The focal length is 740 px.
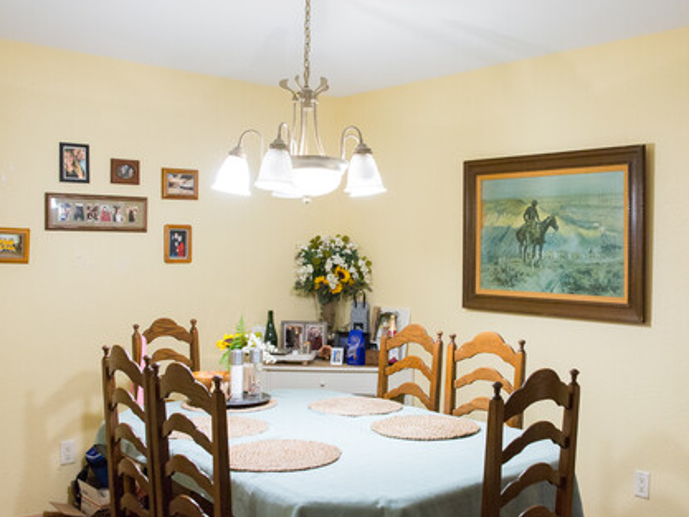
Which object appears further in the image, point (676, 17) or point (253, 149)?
point (253, 149)

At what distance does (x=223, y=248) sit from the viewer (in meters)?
4.32

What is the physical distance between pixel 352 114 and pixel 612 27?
1.91 metres

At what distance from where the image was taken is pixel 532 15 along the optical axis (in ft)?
10.1

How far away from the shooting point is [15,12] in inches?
127

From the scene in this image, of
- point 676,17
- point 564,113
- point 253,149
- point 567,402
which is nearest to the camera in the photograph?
point 567,402

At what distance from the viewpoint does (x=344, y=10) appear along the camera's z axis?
10.2ft

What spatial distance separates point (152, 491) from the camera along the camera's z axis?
7.10ft

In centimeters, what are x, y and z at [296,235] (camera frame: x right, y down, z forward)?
(-30, -14, 465)

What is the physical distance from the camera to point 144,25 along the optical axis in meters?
3.34

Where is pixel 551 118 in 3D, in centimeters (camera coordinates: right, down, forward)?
(103, -70, 364)

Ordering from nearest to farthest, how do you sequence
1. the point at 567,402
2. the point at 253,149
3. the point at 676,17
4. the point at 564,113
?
the point at 567,402
the point at 676,17
the point at 564,113
the point at 253,149

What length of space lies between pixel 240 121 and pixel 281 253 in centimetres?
83

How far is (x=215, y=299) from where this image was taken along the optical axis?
4279mm

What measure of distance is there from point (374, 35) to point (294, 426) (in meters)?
1.83

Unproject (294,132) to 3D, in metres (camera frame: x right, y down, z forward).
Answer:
(-0.30, -0.78, 4.62)

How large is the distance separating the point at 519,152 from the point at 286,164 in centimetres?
172

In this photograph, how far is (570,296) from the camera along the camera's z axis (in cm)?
352

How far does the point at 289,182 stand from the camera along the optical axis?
249cm

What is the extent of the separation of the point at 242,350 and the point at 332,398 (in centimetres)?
43

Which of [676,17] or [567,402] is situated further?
[676,17]

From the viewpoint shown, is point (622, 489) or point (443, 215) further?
point (443, 215)

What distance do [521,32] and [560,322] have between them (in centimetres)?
139
